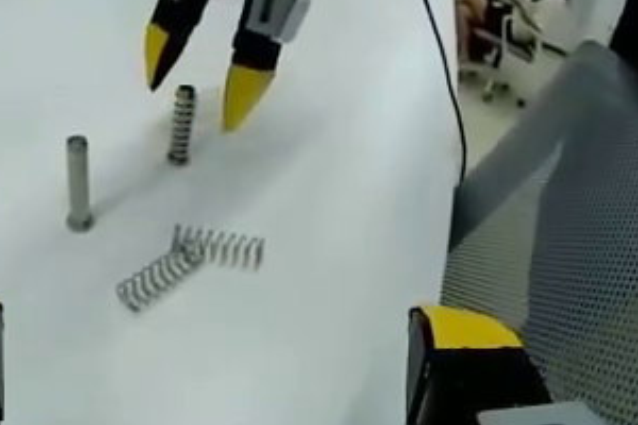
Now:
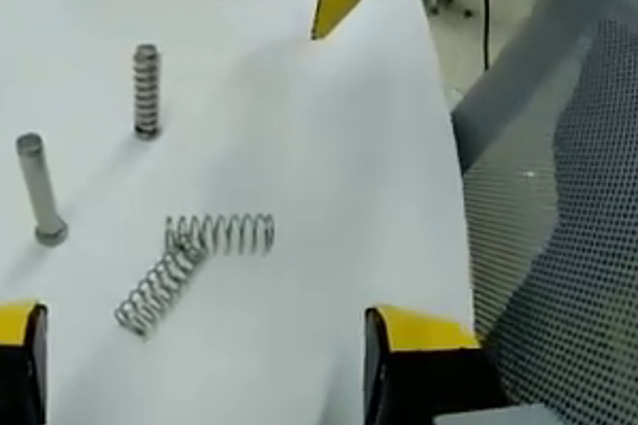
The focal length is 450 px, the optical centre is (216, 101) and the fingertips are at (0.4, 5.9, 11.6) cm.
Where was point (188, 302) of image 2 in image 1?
[183, 294]
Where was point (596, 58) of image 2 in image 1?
[578, 136]
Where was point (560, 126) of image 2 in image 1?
[543, 196]
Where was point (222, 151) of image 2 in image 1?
[239, 184]
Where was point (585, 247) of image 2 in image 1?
[551, 303]
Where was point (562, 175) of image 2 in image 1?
[539, 238]
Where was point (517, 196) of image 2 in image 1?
[500, 257]
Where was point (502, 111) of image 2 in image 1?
[504, 184]
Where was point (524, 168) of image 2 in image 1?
[511, 236]
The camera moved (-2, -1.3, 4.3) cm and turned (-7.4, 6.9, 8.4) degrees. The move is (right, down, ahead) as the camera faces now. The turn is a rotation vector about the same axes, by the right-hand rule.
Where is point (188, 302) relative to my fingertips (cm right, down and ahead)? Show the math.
Same point in image 1: (183, 294)
Lens distortion: large, but it has little effect on this depth
With the camera's turn undone = (183, 294) rotated by (7.4, -6.9, -8.4) degrees = (154, 237)
Shift in y = 237 - 302 = -65 px
Pixels from centre = 237 - 101 = 136 px
Depth = (focal length · move down - pixels from centre · move ahead) / shift = (450 · (-1.3) - 136 · 4.3) / (-65) = (-585 - 584.8) / (-65) = -1169.8 / (-65) = 18.0 cm
Right of the camera ≈ -1.2 cm
Down from the camera ≈ 8.6 cm
From the fingertips = (right, down, depth) - fingertips = (-1.2, 8.6, 18.0) - (0.4, 5.9, 11.6) = (-1.6, 2.7, 6.4) cm
Between the fingers? no
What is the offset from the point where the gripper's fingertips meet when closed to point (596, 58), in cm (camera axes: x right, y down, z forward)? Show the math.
Same point in image 1: (578, 136)
Lens distortion: too large to triangulate
Estimated depth ≈ 19.7 cm
Right of the camera ≈ 22.7 cm
Down from the camera ≈ -2.6 cm
From the fingertips = (right, down, depth) - fingertips = (22.7, -2.6, 19.7) - (0.4, 5.9, 11.6) = (22.3, -8.5, 8.1) cm
Between the fingers? no
